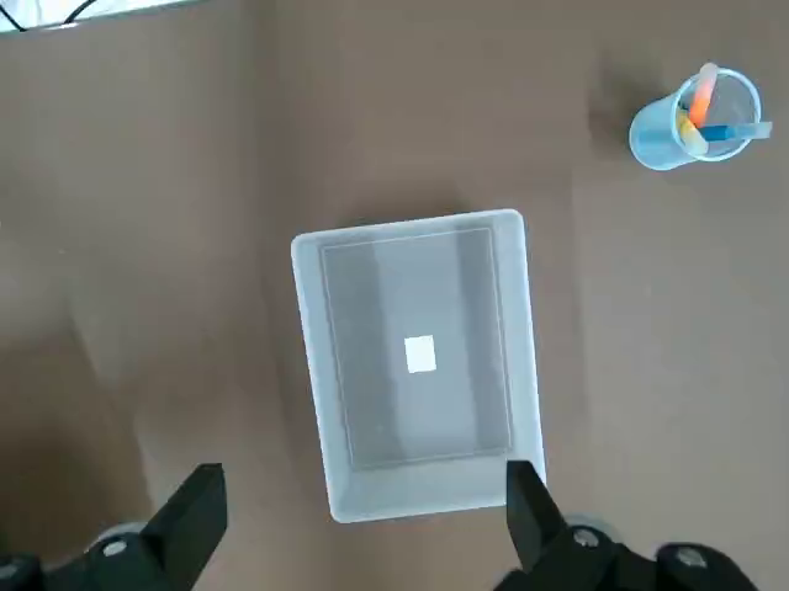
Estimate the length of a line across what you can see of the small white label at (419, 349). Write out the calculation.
Real size ~ 4.6 cm
Opposite edges: (418, 336), (421, 371)
Size in the image = sqrt((421 - 418)**2 + (371 - 336)**2) = 35 px
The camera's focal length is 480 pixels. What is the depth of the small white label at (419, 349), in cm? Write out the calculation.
Depth = focal length * real size / size in the image = 480 * 4.6 / 35 = 63.1 cm
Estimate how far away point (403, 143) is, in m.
0.57
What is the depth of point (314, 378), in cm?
51.2
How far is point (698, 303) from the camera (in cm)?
59.0
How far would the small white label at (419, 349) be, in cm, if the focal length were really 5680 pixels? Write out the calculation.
Depth = focal length * real size / size in the image = 5680 * 4.6 / 35 = 746.5 cm
